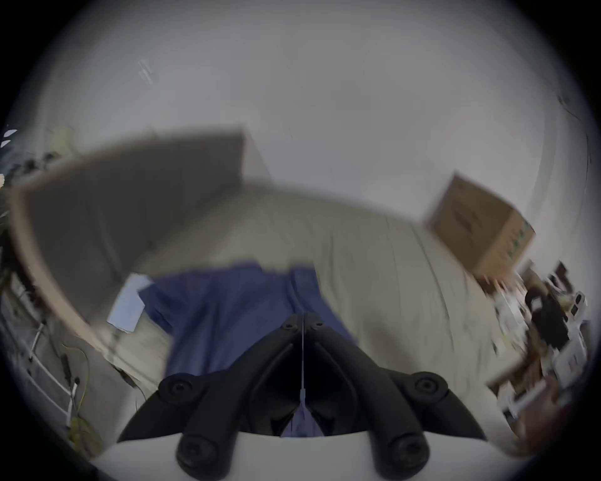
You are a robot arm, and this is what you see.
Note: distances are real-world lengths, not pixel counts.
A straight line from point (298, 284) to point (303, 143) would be 91.9 cm long.
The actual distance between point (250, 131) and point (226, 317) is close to 108.6 cm.
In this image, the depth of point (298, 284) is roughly 41.4 cm.
